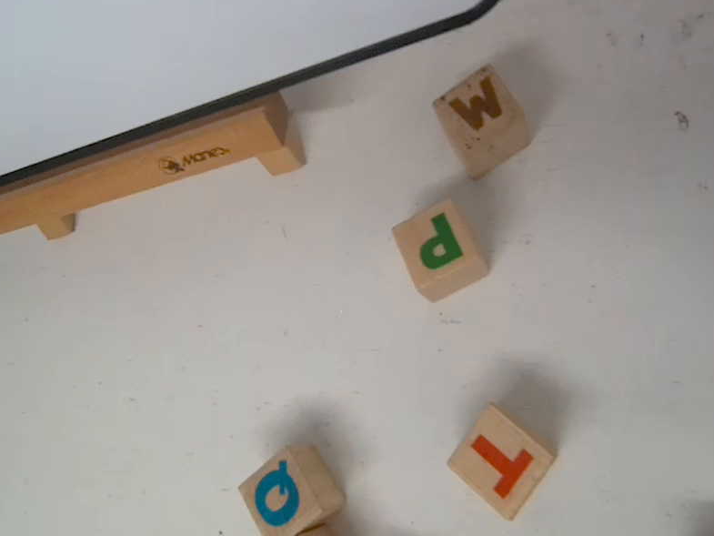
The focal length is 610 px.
How far back from the lens is the spot at pixel (x=11, y=127)? Use a full sentence.
The depth of the spot at pixel (x=11, y=127) is 11.6 inches.
If you measured from the camera, would the spot at pixel (x=213, y=384) or the spot at pixel (x=443, y=511) be closer? Use a full sentence.
Depth-wise, of the spot at pixel (x=213, y=384) and the spot at pixel (x=443, y=511), the nearer is the spot at pixel (x=443, y=511).
Could you figure out which of the spot at pixel (x=26, y=488) and the spot at pixel (x=595, y=121) is farther away? Use a full sentence.
From the camera's viewpoint, the farther of the spot at pixel (x=26, y=488) and the spot at pixel (x=595, y=121) is the spot at pixel (x=26, y=488).
